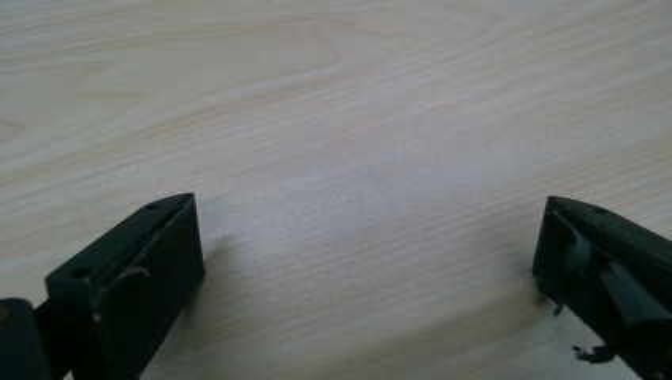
distance the spot at pixel (113, 18) to the pale wood-grain bench at pixel (341, 102) - 0.108 meters
the pale wood-grain bench at pixel (341, 102) camera distance - 0.128 meters
lens-to-spot at pixel (580, 290) distance - 0.075 meters
closest to lens, the spot at pixel (113, 18) or the spot at pixel (492, 282) - the spot at pixel (492, 282)
camera-to-spot at pixel (97, 168) distance - 0.117 meters
depth of the spot at pixel (84, 19) - 0.147 meters
depth of the spot at pixel (236, 143) - 0.121 meters
the spot at pixel (347, 76) depth estimate - 0.133 meters
